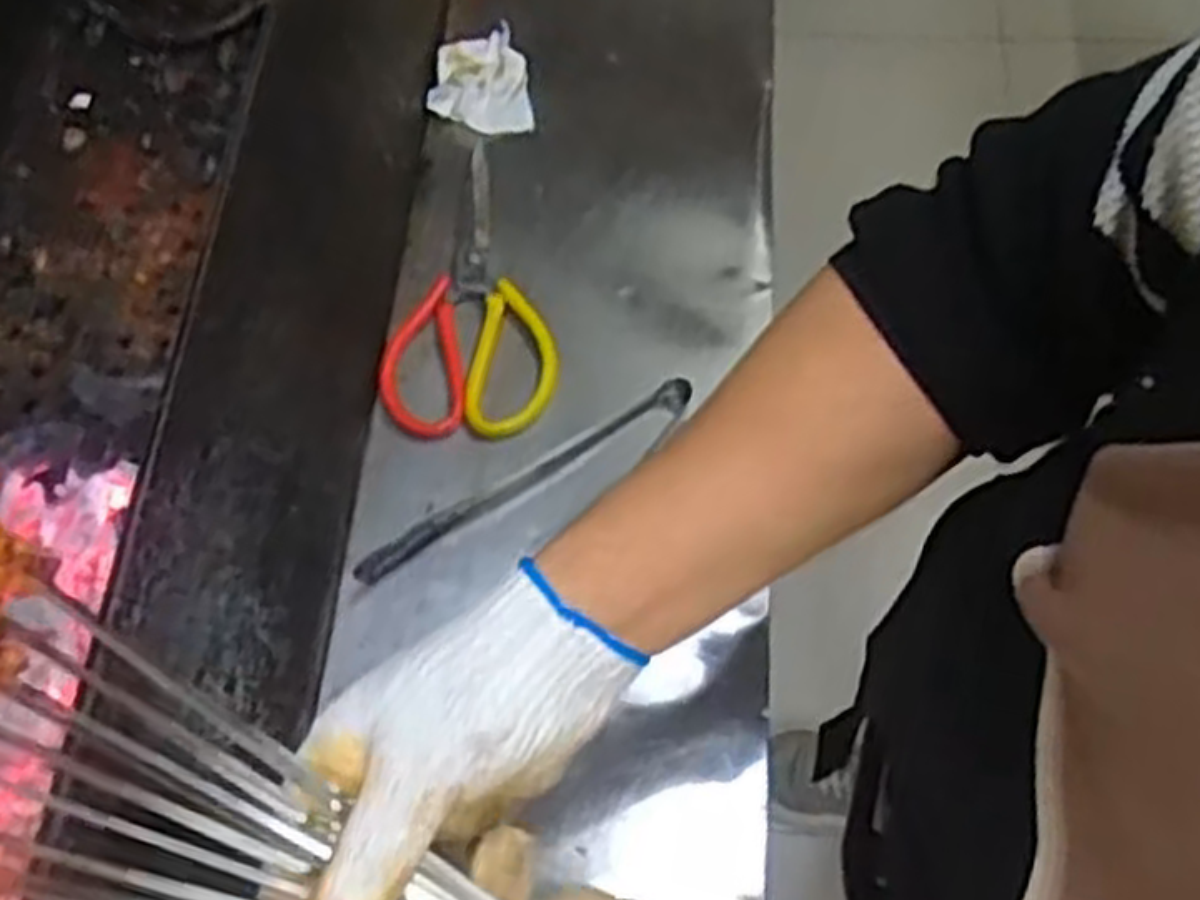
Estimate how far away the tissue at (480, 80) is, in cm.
88.3
